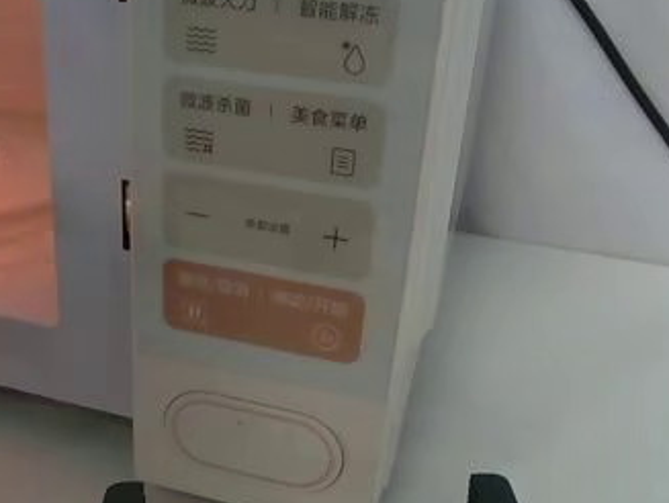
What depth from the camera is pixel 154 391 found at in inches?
9.89

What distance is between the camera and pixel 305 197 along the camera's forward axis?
0.697 feet

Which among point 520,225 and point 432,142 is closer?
point 432,142

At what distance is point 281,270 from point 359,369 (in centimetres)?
3.6

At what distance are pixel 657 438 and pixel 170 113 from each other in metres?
0.249

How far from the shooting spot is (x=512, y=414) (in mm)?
352

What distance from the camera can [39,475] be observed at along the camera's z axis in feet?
0.938

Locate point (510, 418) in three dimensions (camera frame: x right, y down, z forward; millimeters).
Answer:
(74, 71, 349)

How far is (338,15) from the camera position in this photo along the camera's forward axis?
0.630 feet

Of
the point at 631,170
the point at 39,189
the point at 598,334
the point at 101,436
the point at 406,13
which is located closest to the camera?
the point at 406,13

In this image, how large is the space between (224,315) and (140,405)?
0.158ft

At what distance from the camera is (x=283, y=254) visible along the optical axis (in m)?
0.221

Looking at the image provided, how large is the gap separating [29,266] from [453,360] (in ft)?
0.646

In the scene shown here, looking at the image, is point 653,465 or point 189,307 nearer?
point 189,307

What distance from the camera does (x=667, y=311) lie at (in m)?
0.453

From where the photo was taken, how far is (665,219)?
0.502m

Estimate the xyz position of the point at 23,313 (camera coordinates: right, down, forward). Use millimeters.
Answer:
(-112, 22, 283)
